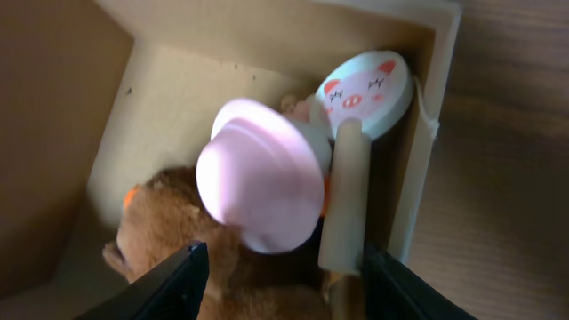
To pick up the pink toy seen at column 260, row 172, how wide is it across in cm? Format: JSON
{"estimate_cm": 5.2}
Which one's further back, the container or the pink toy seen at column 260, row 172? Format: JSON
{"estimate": "container"}
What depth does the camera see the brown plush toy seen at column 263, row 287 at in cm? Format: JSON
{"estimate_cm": 11.5}
